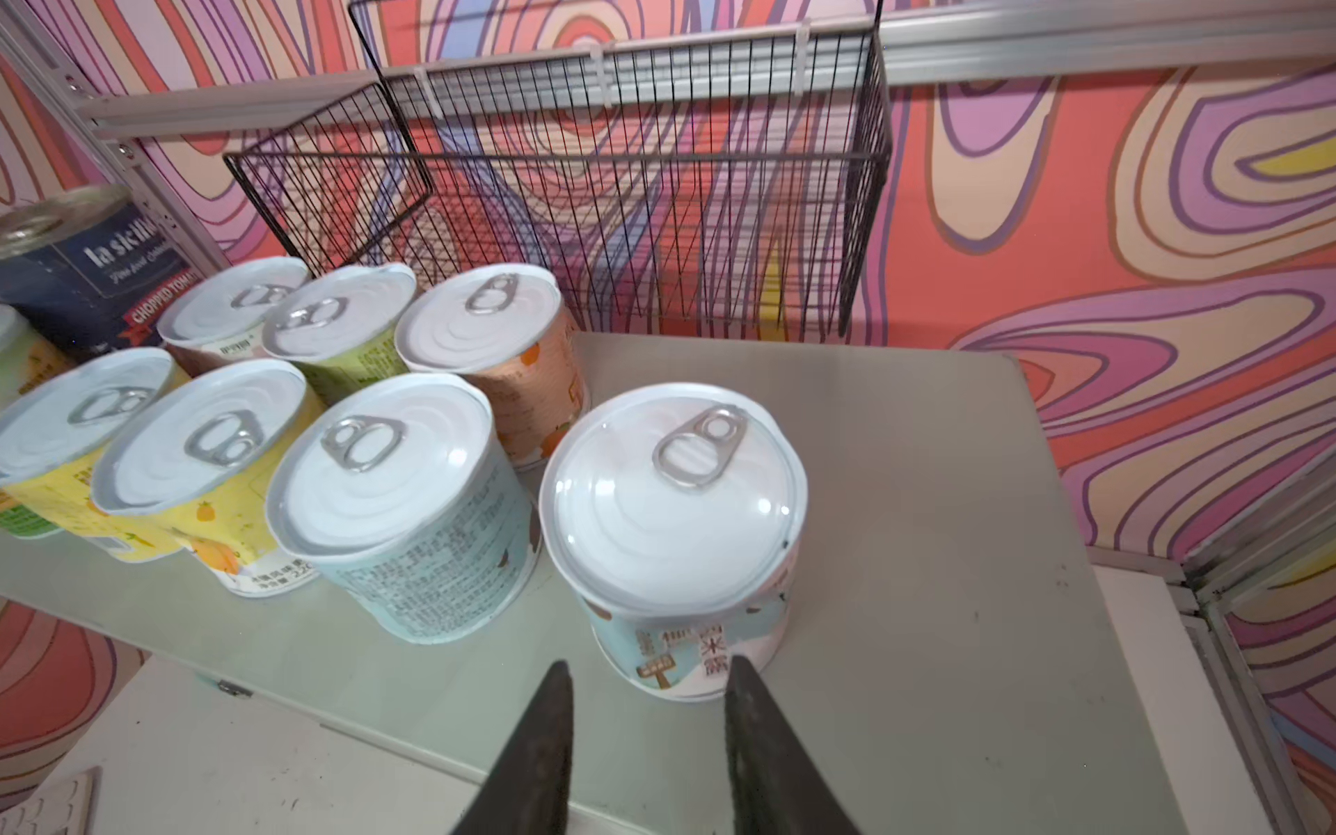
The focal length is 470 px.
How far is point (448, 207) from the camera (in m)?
0.497
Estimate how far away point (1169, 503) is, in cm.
46.4
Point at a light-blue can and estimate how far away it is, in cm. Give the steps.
Position in the image: (678, 520)
Edges: (576, 595), (805, 469)
Size in pixels = √((805 - 576)² + (595 - 469)²) = 261 px
True size ≈ 6.8 cm
Distance = focal length × true size / size in pixels = 470 × 6.8 / 261 = 12.2 cm
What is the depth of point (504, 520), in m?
0.169
